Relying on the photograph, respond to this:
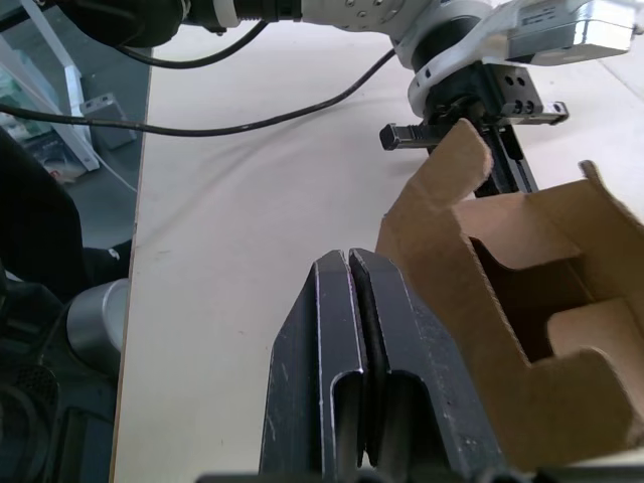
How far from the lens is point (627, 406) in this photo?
0.256 feet

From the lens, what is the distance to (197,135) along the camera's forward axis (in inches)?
11.88

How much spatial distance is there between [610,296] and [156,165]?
0.283 metres

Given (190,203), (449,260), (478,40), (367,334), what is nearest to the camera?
(367,334)

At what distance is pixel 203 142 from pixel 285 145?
6.4 centimetres

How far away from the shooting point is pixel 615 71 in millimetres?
311

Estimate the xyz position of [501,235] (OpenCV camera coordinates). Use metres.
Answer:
(0.063, -0.001, 0.137)

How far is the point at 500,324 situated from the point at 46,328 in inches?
14.62

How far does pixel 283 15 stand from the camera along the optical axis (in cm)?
22.8

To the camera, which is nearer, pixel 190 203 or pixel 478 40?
pixel 478 40

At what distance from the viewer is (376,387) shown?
0.062 meters

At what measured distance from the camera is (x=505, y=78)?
0.650 feet

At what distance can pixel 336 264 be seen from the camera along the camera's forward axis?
0.082 m

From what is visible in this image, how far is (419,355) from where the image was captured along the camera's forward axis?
0.062m

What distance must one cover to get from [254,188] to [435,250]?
0.172 meters

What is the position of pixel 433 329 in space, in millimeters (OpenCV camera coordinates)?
(19, 16, 68)

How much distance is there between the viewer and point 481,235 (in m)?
0.135

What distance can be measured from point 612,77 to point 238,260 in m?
0.321

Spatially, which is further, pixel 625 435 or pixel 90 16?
pixel 90 16

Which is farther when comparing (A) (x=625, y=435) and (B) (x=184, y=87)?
(B) (x=184, y=87)

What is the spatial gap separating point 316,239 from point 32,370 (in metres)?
0.256

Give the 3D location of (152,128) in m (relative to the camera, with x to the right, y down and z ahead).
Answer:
(-0.134, -0.087, 0.309)

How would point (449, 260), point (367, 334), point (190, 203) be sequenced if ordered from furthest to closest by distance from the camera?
point (190, 203), point (449, 260), point (367, 334)
